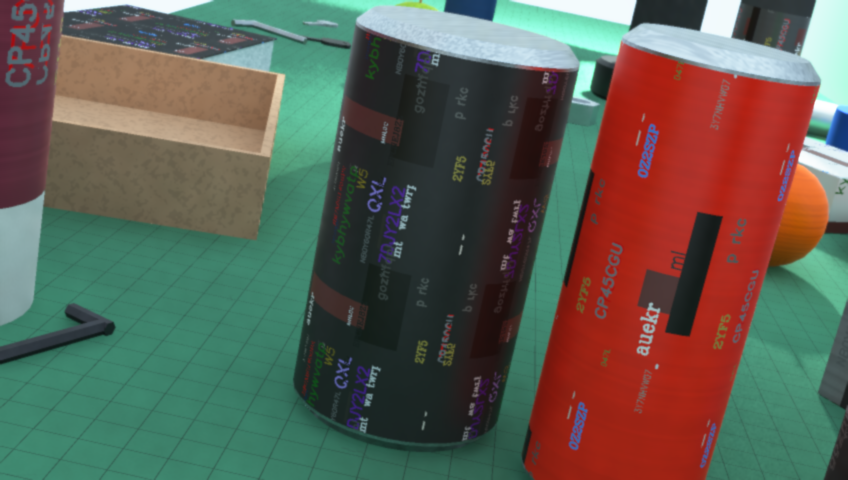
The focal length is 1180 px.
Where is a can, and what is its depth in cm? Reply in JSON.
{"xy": [430, 225], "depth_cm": 32.4}
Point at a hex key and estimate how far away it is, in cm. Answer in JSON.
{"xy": [269, 30], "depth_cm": 109.9}
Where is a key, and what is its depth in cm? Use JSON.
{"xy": [330, 42], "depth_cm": 109.6}
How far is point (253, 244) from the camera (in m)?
0.50
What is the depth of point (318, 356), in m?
0.35
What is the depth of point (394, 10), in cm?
34.4
